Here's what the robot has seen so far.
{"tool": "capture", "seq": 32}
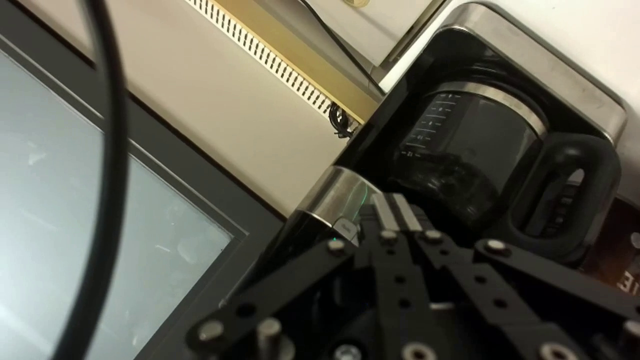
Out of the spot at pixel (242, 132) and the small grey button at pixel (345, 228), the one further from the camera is the spot at pixel (242, 132).
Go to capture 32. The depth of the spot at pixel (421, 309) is 3.5 inches.
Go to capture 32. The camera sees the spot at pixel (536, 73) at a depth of 10.9 inches.
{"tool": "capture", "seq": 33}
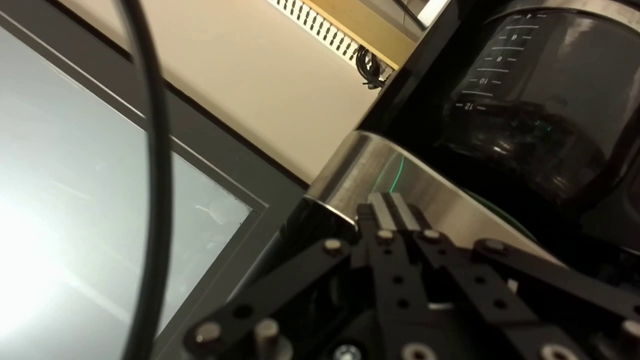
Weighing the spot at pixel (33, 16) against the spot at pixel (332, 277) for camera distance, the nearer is the spot at pixel (332, 277).
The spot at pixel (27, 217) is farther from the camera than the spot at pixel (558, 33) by 12.9 inches.
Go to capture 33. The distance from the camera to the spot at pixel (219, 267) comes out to 20.3 inches.
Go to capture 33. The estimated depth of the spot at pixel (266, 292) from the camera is 3.9 inches.
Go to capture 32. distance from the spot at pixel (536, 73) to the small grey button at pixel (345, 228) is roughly 7.3 inches
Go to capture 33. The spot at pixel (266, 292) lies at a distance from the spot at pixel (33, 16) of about 23.9 inches.
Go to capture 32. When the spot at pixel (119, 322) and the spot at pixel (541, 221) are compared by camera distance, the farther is the spot at pixel (119, 322).
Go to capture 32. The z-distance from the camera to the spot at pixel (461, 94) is 13.4 inches.
